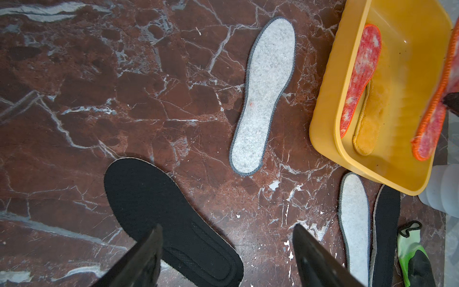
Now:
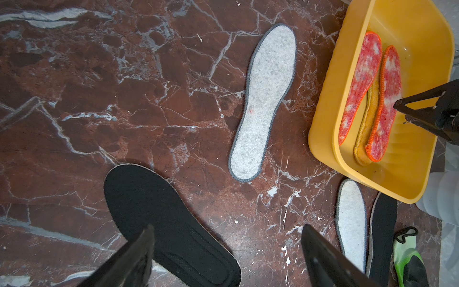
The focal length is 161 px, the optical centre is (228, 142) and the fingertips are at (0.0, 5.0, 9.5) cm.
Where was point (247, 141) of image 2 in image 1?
[247, 134]
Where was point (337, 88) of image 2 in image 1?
[337, 81]
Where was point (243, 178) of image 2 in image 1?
[244, 171]
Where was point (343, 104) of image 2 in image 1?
[343, 97]
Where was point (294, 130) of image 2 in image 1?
[295, 124]
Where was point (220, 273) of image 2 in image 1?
[223, 268]
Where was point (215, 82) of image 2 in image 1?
[215, 75]
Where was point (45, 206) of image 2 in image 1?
[45, 201]
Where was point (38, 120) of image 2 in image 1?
[37, 114]
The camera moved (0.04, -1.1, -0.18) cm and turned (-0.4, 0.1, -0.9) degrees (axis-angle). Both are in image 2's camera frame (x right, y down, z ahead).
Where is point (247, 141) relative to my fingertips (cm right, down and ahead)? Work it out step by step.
Same point in image 1: (247, 134)
Lens distortion: small
Corrected for the turn = (247, 134) rotated by (0.4, -0.1, 0.9) degrees = (247, 133)
Disparity in y = 133 - 141 = -8 px, too small to triangulate
Estimated depth ~ 25.7 cm
Right of the camera = (x - centre x) * depth / focal length = (247 - 228) * 25.7 / 161 = 3.0 cm
Down from the camera = (y - centre y) * depth / focal length = (141 - 142) * 25.7 / 161 = -0.2 cm
From the fingertips = (right, down, depth) - fingertips = (3.0, -0.2, 25.7) - (0.0, 5.0, 9.5) = (3.0, -5.2, 16.2) cm
Between the fingers? no
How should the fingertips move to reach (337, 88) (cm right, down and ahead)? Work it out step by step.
Same point in image 1: (337, 81)
Lens distortion: small
Corrected for the turn = (337, 81) rotated by (0.4, -0.1, 0.9) degrees = (338, 82)
Disparity in y = 82 - 88 = -6 px, too small to triangulate
Estimated depth ~ 25.2 cm
Right of the camera ~ 17.1 cm
Down from the camera ~ -7.9 cm
From the fingertips = (right, down, depth) - fingertips = (17.1, -7.9, 25.2) - (0.0, 5.0, 9.5) = (17.1, -12.9, 15.7) cm
Between the fingers? no
